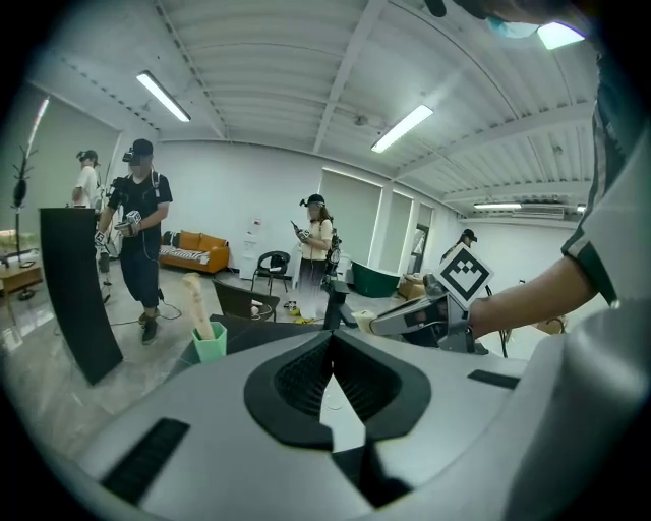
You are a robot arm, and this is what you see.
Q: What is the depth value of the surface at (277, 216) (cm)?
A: 303 cm
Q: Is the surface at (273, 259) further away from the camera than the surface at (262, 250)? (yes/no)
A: No
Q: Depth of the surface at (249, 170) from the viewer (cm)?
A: 273 cm
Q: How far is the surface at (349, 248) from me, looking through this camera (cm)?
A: 361 cm
